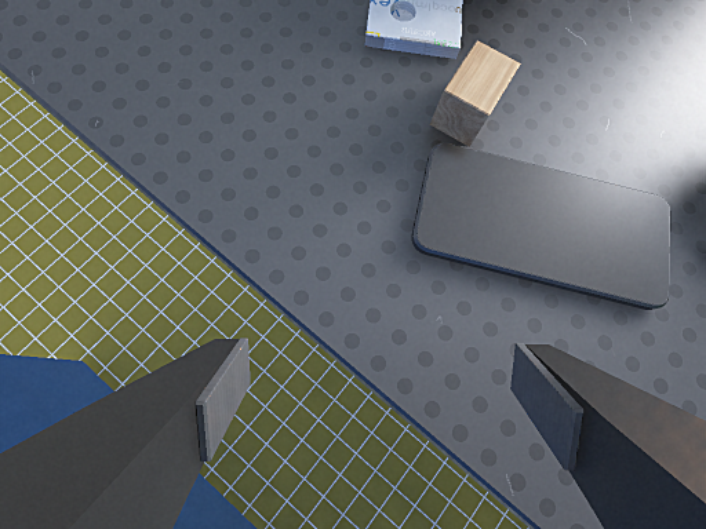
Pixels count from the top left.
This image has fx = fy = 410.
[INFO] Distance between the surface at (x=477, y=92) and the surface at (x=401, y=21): 9.1 centimetres
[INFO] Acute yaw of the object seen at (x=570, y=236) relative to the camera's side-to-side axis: 13 degrees
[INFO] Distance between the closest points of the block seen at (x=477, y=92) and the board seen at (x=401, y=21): 1.6 centimetres
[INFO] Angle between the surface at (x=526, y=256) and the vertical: 90 degrees
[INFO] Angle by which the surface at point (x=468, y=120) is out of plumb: 0 degrees
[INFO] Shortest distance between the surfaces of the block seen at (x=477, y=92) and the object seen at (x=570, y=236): 0.5 centimetres
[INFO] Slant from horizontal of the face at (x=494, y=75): 0 degrees
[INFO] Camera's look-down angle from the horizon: 74 degrees
